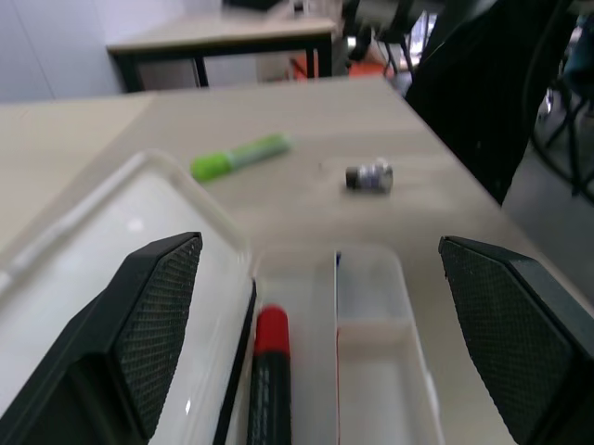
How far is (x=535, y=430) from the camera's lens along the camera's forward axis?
0.206 ft

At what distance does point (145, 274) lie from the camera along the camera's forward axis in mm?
69

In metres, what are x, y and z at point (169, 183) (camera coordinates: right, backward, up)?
(-0.068, -0.193, 0.022)

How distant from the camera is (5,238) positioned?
0.308 metres

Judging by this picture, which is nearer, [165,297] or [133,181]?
[165,297]

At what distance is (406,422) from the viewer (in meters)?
0.154

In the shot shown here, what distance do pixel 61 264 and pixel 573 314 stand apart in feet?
0.489

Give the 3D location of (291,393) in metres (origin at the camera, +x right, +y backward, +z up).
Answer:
(-0.003, -0.177, -0.083)

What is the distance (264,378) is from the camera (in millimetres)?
159

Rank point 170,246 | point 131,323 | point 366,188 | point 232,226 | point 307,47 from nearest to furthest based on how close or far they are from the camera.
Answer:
point 131,323 → point 170,246 → point 232,226 → point 366,188 → point 307,47

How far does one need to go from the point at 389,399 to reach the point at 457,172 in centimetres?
24.5

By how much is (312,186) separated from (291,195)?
23 mm

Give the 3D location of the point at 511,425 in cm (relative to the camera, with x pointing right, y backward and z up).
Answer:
(4.1, -6.9, -3.9)

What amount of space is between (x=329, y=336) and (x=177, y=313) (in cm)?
12.8

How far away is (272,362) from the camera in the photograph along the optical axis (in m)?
0.165

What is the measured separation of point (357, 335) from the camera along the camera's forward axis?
193 millimetres

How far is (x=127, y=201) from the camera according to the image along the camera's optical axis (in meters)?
0.167

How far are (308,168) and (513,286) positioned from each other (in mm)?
313

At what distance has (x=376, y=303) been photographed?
0.679 feet

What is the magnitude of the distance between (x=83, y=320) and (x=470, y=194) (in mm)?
311

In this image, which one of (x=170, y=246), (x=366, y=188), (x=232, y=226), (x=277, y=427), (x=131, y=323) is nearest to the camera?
(x=131, y=323)

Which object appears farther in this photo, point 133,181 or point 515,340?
point 133,181

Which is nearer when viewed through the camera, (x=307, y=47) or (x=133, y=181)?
(x=133, y=181)
